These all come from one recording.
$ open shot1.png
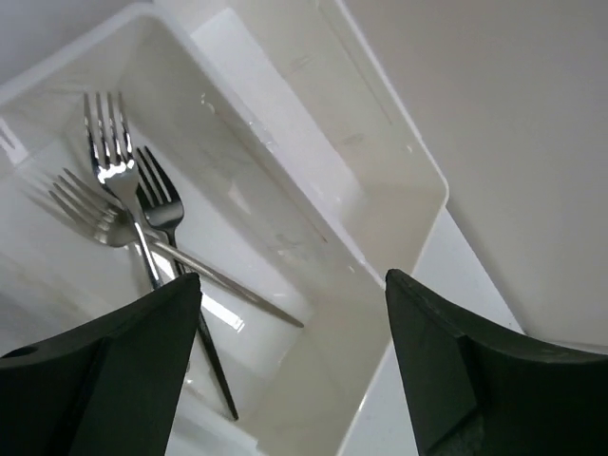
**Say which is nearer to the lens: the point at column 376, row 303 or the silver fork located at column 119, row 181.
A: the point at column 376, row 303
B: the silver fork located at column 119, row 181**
B: the silver fork located at column 119, row 181

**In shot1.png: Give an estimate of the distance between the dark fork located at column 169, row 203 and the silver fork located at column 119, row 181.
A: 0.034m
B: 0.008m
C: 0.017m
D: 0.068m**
A: 0.034m

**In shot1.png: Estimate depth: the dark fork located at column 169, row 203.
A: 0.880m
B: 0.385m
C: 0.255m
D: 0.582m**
C: 0.255m

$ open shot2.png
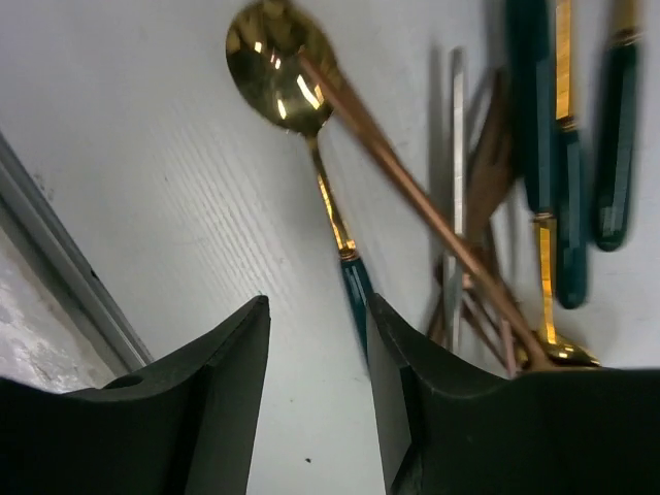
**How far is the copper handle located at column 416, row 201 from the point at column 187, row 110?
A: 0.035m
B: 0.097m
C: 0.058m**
B: 0.097m

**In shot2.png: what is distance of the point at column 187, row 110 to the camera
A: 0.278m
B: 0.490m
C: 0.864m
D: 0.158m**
D: 0.158m

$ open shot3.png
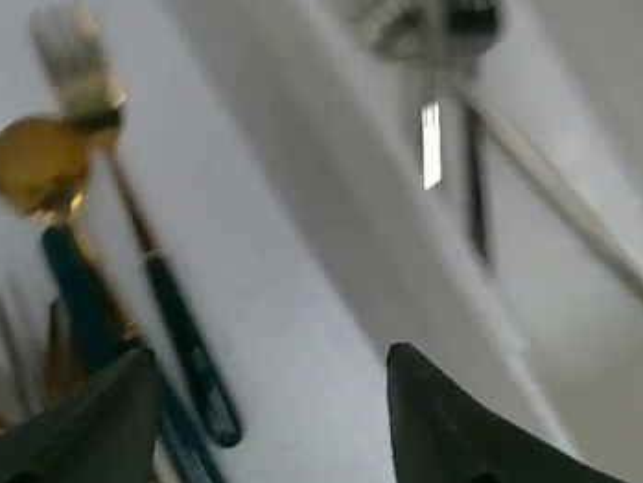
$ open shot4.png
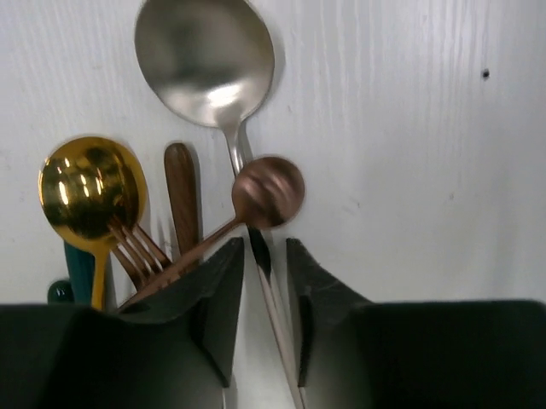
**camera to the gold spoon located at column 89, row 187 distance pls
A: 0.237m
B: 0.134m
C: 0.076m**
B: 0.134m

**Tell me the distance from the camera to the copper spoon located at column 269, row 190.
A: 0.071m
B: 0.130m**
B: 0.130m

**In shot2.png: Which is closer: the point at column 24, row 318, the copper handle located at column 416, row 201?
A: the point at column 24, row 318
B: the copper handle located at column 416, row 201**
B: the copper handle located at column 416, row 201

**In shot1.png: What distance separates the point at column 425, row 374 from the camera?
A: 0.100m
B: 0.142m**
A: 0.100m

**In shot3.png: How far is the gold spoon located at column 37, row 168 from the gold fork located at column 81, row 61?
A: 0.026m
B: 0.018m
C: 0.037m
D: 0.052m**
D: 0.052m

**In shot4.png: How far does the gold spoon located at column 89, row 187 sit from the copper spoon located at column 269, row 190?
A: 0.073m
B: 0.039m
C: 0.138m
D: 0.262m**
A: 0.073m

